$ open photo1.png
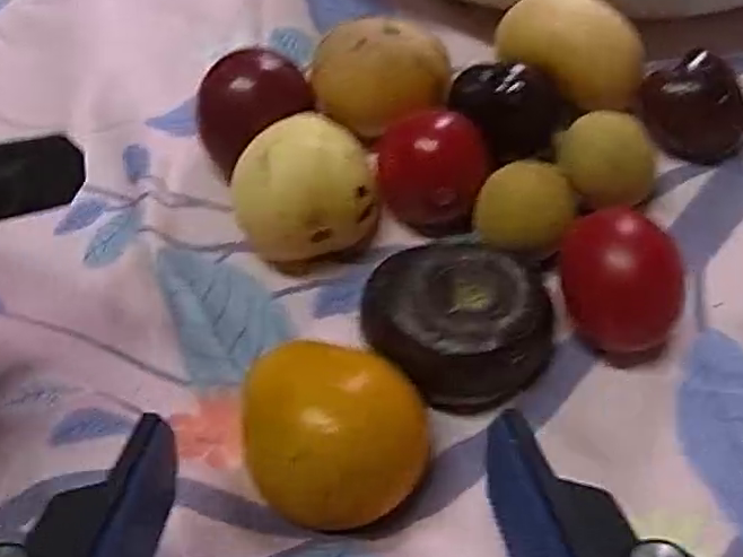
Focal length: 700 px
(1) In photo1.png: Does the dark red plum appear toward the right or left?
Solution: left
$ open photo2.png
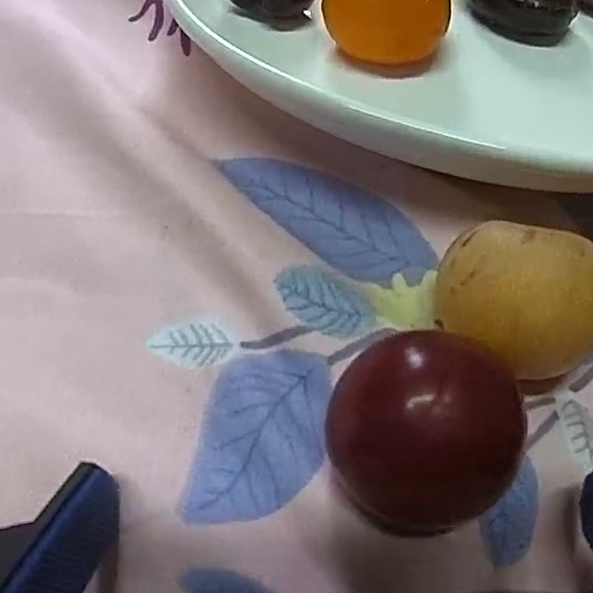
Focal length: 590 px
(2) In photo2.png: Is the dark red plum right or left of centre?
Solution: right
